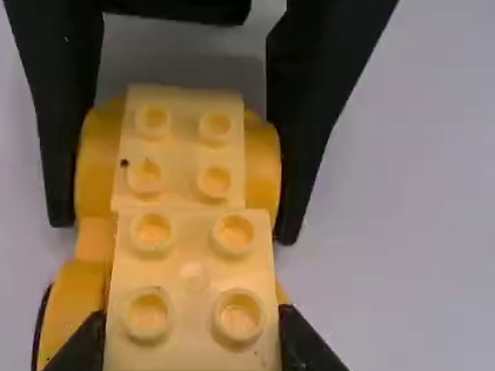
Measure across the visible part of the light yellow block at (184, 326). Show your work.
Real size ≈ 3.2 cm
Edges: (107, 326), (276, 326)
Size in pixels = 276 - 107 = 169 px
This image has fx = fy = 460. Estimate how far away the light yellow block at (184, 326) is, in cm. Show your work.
Depth = focal length · real size / size in pixels = 460 · 3.2 / 169 = 8.7 cm
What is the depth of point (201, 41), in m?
0.189
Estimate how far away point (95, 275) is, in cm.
11.0
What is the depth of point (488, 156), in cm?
17.3
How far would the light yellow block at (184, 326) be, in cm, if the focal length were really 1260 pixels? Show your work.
Depth = focal length · real size / size in pixels = 1260 · 3.2 / 169 = 23.9 cm
